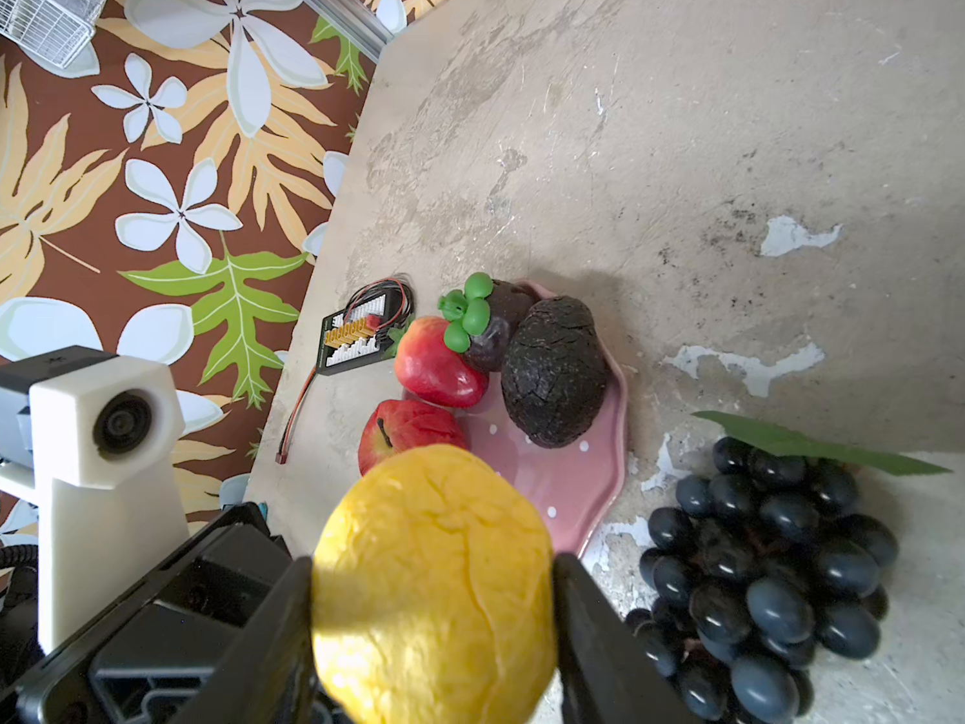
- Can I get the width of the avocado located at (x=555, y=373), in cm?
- I'd estimate 5.8 centimetres.
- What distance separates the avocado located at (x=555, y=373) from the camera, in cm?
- 22.9 centimetres.
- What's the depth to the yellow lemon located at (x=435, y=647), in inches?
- Depth: 3.0 inches.
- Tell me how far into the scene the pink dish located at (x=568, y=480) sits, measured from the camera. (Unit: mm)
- It's about 264 millimetres away.
